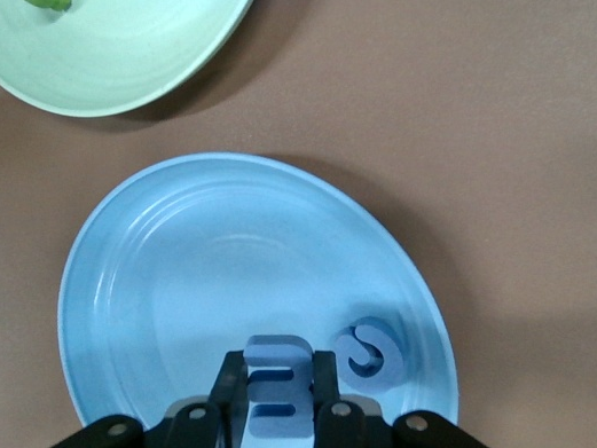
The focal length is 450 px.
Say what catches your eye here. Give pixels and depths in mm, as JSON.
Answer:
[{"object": "blue letter", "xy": [277, 385], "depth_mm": 152}, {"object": "blue plate", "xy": [170, 280], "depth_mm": 233}]

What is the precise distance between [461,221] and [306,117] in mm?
82

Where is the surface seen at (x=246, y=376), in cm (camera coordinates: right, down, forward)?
(-1.7, 5.2, 15.2)

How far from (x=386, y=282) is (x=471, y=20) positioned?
0.370ft

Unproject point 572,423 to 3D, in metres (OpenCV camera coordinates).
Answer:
(0.114, 0.083, 0.182)

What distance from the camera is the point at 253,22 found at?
0.661 ft

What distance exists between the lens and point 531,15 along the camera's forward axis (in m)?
0.16

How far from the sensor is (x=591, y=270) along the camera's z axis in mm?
171

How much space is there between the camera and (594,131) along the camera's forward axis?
163 millimetres

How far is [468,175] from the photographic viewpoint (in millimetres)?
181

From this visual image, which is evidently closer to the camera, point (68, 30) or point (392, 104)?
point (392, 104)

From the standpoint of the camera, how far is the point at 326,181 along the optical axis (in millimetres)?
202

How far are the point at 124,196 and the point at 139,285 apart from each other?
0.178ft

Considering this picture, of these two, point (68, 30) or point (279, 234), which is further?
point (68, 30)

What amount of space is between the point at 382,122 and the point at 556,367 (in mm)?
126

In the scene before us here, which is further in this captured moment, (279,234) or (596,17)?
(279,234)

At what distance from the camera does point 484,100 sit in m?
0.17

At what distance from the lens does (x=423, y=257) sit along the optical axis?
192 mm
